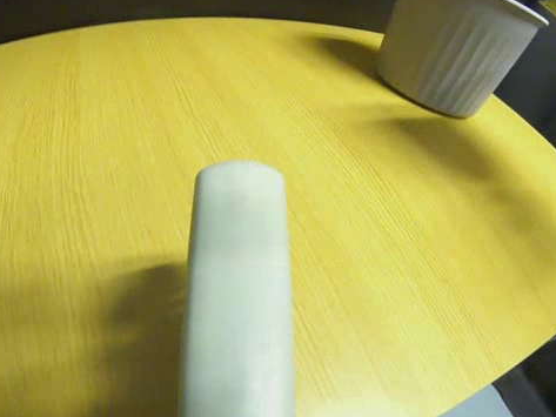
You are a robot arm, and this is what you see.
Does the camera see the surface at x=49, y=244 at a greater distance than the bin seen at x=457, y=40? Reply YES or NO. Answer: NO
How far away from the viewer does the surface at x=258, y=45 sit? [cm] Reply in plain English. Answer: The surface at x=258, y=45 has a depth from the camera of 53.7 cm.
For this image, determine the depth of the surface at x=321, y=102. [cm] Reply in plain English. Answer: The surface at x=321, y=102 sits 43.1 cm from the camera.
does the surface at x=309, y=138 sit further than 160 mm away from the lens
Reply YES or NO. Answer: YES
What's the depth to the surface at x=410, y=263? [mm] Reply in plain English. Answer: The estimated depth of the surface at x=410, y=263 from the camera is 283 mm.
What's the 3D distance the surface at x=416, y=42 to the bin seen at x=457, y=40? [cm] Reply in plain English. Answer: As the crow flies, the surface at x=416, y=42 to the bin seen at x=457, y=40 is 6.1 cm.
